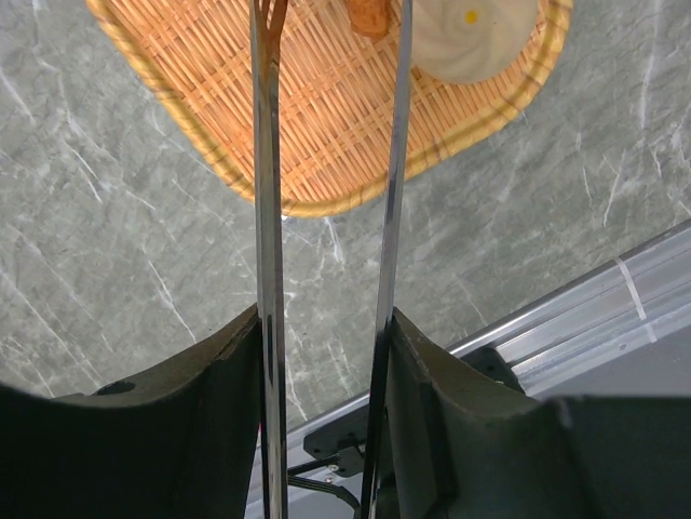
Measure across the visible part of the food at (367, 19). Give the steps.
Physical size ≈ 1.9 cm
Opposite edges: (350, 19), (388, 19)
Size in pixels = 388 − 350 = 38 px
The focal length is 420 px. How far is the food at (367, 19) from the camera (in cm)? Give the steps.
Depth = focal length × physical size ÷ size in pixels = 420 × 1.9 ÷ 38 = 21.0 cm
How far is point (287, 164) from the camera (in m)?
0.243
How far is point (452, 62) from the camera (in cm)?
19.0
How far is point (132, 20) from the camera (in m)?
0.199
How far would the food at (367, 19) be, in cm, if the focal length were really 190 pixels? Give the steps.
Depth = focal length × physical size ÷ size in pixels = 190 × 1.9 ÷ 38 = 9.5 cm
